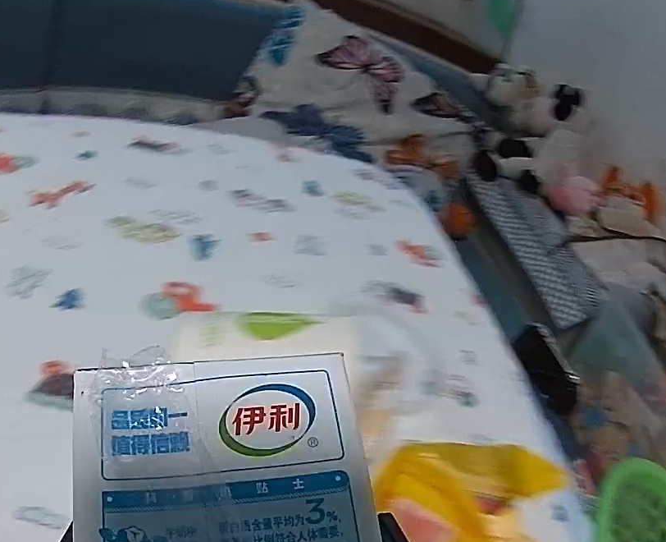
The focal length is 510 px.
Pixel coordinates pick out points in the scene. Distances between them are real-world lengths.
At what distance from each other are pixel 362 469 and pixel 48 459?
16.7 cm

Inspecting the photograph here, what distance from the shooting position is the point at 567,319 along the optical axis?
972mm

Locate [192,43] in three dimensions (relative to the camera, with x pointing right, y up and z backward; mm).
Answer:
(-289, 542, -1060)

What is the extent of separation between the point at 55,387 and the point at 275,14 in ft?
3.625

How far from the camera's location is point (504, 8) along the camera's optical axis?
141.6 cm

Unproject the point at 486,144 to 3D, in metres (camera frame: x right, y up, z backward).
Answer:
(0.423, 0.357, -1.310)

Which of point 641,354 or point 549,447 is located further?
point 641,354

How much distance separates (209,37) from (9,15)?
46.9cm

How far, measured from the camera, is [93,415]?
0.308 feet

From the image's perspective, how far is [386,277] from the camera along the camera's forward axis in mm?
415

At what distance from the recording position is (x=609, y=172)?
111.4 centimetres

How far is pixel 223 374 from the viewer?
0.108 meters

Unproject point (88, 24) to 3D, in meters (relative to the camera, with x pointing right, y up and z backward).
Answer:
(-0.504, 0.600, -0.966)

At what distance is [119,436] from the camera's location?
3.62 inches

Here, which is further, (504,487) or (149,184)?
(149,184)

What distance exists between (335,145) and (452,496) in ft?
3.187

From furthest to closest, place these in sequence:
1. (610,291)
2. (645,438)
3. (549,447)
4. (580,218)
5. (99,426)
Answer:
(580,218) > (610,291) > (645,438) > (549,447) > (99,426)

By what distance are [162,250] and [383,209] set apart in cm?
24.8

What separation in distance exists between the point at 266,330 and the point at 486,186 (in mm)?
1192

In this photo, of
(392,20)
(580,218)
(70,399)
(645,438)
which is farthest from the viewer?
(392,20)

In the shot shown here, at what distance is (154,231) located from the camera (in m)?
0.346

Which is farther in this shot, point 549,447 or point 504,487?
point 549,447

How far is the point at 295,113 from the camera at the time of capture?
1089 mm
